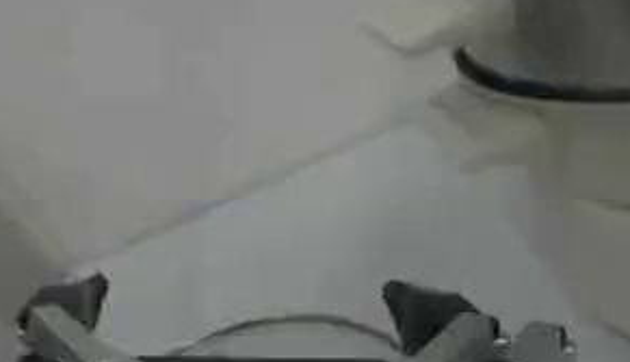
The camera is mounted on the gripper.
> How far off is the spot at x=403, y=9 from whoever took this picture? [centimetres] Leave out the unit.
30.6
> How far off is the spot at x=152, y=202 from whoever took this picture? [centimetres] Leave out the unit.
74.3
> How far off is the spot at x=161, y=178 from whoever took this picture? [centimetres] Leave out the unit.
73.2
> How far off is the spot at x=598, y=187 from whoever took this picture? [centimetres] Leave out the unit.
30.5
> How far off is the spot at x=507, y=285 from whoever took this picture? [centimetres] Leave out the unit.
46.2
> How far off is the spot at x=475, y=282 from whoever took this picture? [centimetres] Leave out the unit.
47.7
